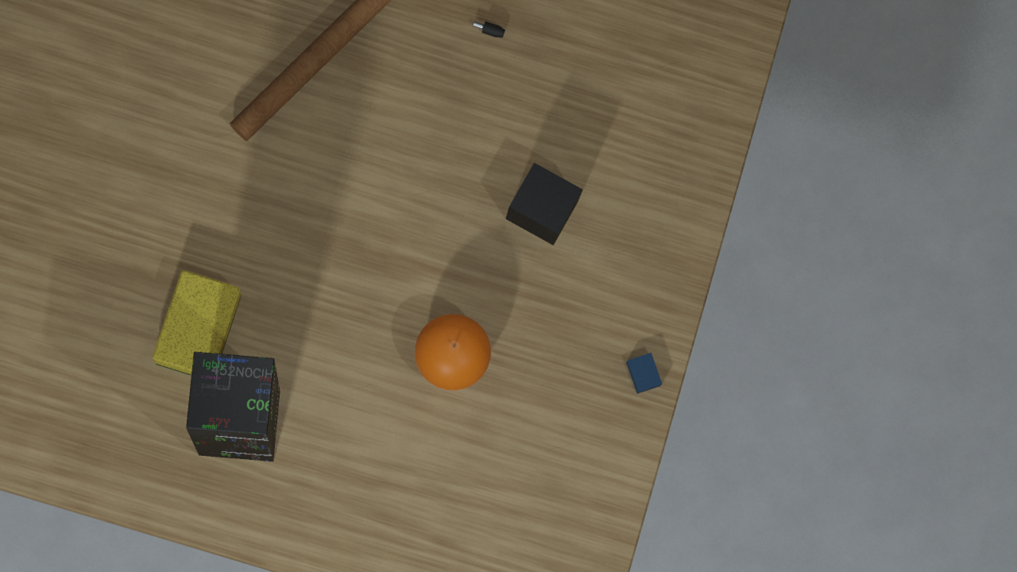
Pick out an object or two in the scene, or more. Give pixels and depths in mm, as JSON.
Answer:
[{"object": "block", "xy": [643, 372], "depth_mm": 2466}]

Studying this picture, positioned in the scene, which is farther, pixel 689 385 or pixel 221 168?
pixel 689 385

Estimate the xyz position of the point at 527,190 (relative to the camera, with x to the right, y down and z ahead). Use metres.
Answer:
(0.018, -0.092, 2.450)

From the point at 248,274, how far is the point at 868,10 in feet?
3.795

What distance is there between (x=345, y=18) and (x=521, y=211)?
0.265 metres

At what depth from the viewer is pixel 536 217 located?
2.446 m

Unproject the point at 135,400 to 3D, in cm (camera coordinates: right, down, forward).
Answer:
(-35.9, 11.0, 244.4)

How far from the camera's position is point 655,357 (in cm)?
248.4

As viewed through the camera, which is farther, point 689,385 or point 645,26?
point 689,385

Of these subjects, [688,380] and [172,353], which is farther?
[688,380]

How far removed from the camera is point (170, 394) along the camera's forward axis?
2447 mm

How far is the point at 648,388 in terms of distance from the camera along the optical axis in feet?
8.093

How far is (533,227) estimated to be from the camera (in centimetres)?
247.2

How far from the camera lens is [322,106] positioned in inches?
98.84

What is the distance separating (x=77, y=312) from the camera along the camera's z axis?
2457 millimetres

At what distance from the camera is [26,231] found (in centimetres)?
246.8

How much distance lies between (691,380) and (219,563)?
631 millimetres

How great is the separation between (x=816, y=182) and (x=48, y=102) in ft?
3.751
